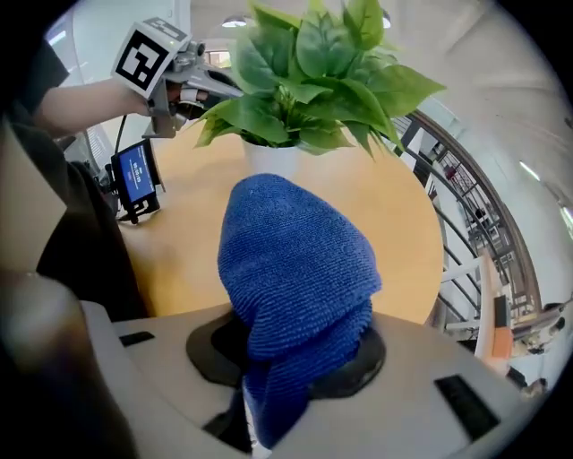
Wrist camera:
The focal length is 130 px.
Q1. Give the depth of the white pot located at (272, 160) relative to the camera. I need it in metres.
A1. approx. 0.192 m

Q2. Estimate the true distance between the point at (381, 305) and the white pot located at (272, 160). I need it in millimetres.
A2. approx. 297 mm

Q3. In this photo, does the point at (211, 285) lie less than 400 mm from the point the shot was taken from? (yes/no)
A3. yes

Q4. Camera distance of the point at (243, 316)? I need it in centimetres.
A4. approx. 6.4 cm

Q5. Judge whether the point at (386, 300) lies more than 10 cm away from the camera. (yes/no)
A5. yes

